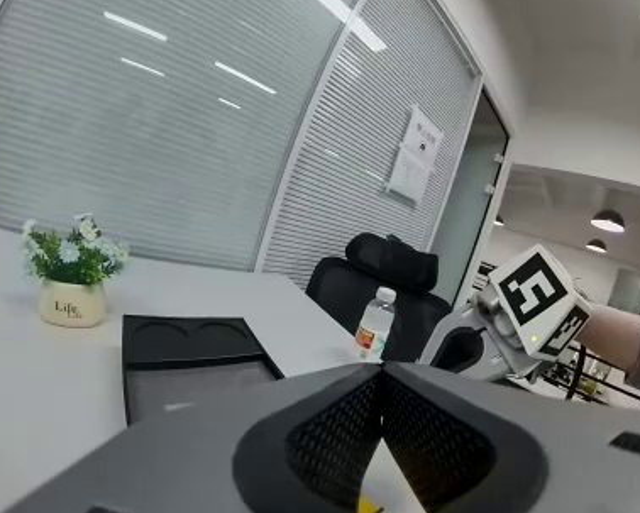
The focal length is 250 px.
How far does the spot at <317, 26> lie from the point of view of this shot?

0.775 m

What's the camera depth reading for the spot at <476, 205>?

2.124 m

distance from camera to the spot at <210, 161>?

0.803 m

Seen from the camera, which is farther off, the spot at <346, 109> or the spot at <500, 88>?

the spot at <500, 88>

